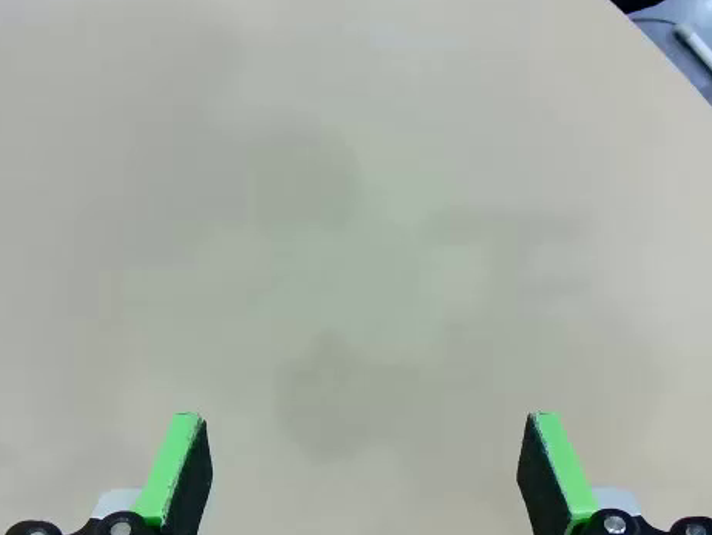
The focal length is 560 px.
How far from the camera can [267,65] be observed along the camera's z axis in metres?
0.28

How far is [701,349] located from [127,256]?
0.34 meters

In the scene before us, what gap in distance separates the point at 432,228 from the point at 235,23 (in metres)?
0.15

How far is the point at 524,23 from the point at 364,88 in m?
0.12

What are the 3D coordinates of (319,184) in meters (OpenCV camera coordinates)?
(-0.018, -0.041, 0.271)

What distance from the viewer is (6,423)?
0.23 m

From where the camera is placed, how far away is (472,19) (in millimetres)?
304

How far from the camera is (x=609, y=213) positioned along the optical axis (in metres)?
0.30

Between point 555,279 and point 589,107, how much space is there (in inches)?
4.40

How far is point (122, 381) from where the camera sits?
0.24m

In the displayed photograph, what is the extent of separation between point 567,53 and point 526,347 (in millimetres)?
184

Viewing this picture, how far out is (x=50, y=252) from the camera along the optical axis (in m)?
0.24

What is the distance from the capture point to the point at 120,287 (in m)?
0.25

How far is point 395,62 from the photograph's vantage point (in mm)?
289

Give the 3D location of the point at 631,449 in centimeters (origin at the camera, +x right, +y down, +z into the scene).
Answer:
(15.9, 10.3, 28.3)

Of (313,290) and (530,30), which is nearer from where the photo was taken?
(313,290)

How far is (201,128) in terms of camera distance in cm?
26.4

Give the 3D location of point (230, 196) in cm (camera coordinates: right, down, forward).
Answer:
(-6.0, -3.4, 26.2)

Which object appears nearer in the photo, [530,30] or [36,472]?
[36,472]

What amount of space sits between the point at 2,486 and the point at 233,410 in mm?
126

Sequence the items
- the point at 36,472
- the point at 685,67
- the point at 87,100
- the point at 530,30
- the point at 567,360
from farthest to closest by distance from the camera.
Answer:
the point at 685,67 > the point at 530,30 > the point at 567,360 > the point at 87,100 > the point at 36,472

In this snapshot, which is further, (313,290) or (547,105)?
(547,105)

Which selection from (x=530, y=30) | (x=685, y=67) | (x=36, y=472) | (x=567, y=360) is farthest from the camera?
(x=685, y=67)
